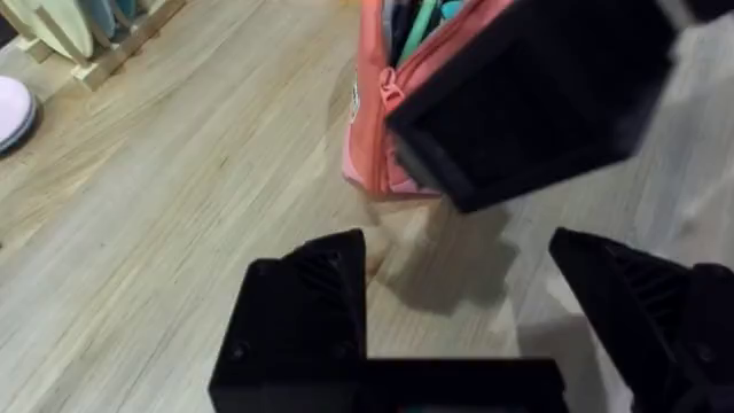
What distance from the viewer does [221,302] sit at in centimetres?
27.4

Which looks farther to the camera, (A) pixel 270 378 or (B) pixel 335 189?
(B) pixel 335 189

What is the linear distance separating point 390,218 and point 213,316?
0.135 meters

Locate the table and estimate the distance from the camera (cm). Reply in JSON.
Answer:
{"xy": [173, 196], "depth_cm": 31.0}

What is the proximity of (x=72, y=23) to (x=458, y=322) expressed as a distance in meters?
0.358

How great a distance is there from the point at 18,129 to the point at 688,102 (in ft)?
1.738

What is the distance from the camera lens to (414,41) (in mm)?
314

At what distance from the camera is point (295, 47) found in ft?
1.227

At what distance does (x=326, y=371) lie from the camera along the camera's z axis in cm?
12.6

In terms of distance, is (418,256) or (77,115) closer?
(418,256)

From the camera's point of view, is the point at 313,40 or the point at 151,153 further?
the point at 313,40

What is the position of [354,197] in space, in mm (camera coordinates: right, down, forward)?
(-6, -9, 305)

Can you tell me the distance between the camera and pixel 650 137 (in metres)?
0.321

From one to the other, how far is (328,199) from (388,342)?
109mm

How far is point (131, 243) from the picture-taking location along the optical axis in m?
0.295

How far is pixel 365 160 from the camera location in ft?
0.887

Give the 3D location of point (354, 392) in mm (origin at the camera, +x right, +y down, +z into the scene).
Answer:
(-3, 52, 120)

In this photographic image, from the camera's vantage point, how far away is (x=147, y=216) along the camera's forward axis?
304 mm
